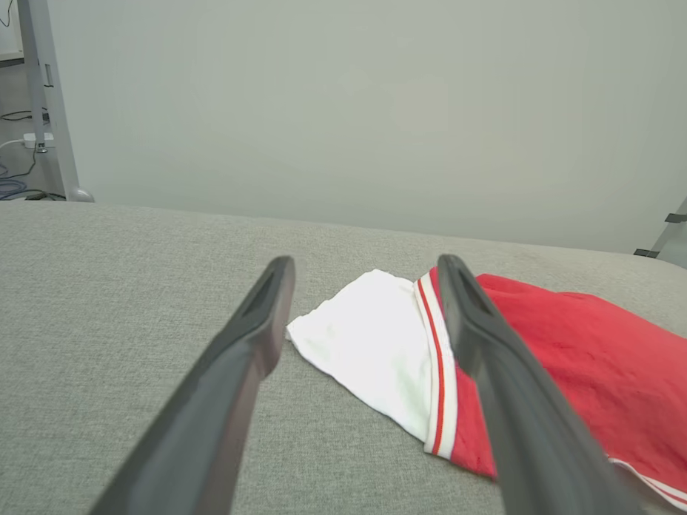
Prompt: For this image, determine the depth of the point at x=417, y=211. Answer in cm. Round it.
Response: It's roughly 71 cm from the lens.

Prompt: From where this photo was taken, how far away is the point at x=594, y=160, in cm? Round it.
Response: Its depth is about 65 cm.

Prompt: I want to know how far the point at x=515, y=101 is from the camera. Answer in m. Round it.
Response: 0.59 m.

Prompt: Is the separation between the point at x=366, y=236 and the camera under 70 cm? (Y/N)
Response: Y

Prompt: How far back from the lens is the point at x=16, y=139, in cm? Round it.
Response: Somewhere near 140 cm.

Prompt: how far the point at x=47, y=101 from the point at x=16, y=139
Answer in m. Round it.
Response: About 1.18 m, straight-line.

